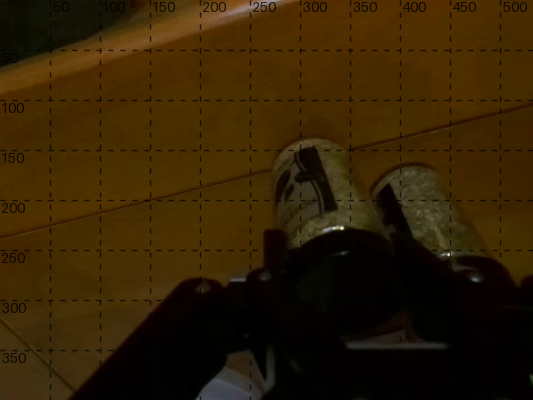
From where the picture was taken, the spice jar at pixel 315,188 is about 17.8cm away.
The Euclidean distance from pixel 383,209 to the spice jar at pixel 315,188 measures 5.6cm.
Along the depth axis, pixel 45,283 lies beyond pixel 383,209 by 6.4cm.
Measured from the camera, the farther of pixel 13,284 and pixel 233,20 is pixel 13,284.
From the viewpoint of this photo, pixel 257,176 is 23.0cm away.
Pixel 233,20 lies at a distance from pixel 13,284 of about 23.3cm.
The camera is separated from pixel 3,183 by 23.3cm.
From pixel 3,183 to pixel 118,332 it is 14.2cm.
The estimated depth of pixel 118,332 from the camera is 31.3cm.
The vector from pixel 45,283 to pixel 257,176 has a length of 17.1cm.
